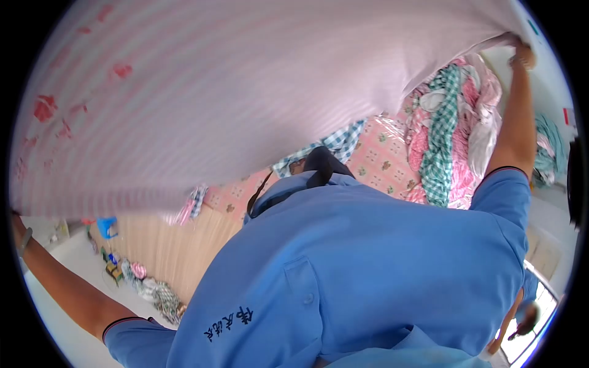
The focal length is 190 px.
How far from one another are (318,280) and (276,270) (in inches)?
1.76

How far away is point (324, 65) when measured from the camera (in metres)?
0.358

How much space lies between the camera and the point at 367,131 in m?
1.229

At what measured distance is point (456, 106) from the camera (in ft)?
2.922

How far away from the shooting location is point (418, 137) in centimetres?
116.7

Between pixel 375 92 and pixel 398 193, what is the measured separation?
1.002 metres

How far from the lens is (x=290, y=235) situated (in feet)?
0.675

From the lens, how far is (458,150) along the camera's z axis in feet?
3.394

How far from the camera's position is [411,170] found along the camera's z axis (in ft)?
4.160

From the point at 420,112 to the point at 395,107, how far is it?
0.722 meters

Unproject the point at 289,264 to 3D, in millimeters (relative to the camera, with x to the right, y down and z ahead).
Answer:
(-7, 82, 181)

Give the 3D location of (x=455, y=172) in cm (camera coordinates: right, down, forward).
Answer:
(133.8, -9.7, 115.8)

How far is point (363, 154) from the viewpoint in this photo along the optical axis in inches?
50.21

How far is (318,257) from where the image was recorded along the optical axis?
0.179m

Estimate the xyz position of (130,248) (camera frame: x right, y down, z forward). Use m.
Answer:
(-2.316, 0.897, 1.715)
